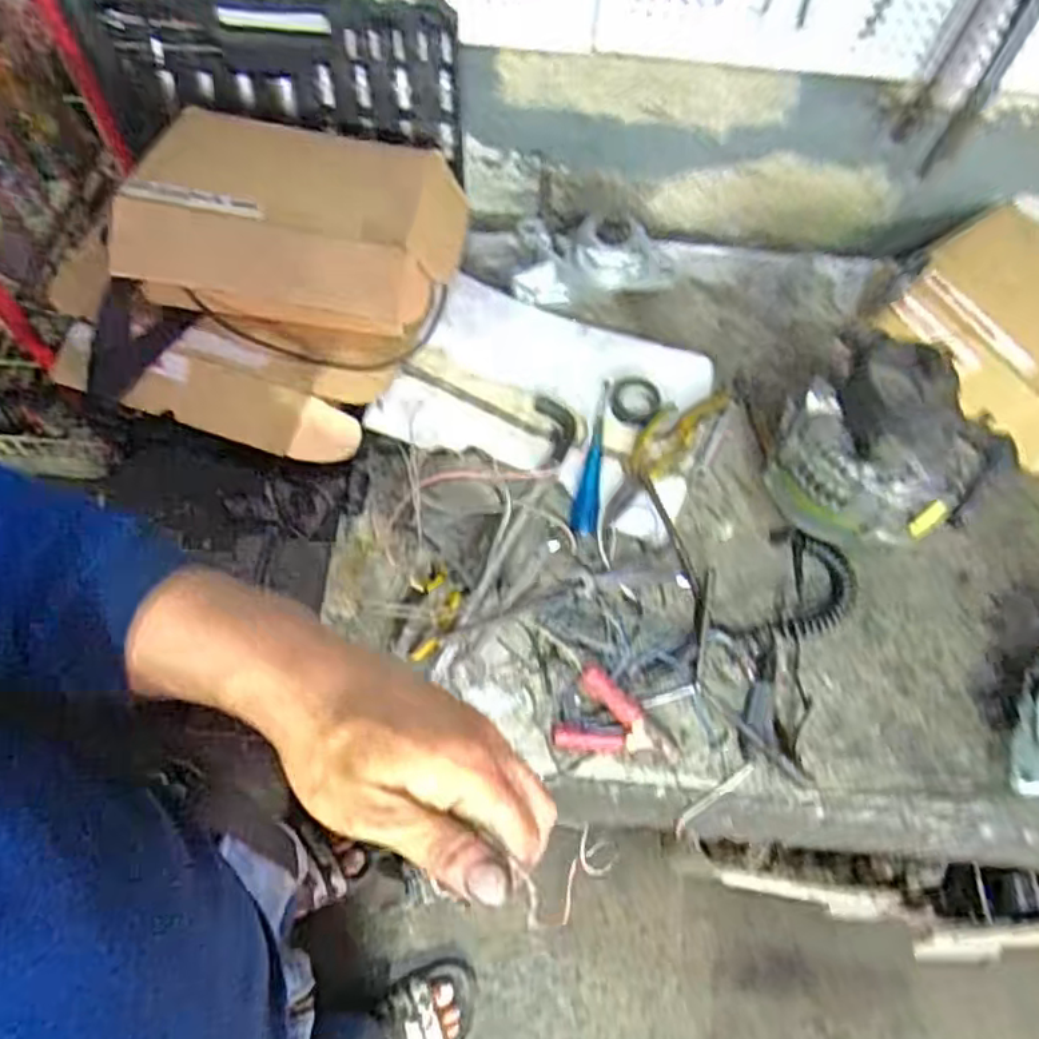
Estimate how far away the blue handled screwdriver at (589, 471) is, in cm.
88.8
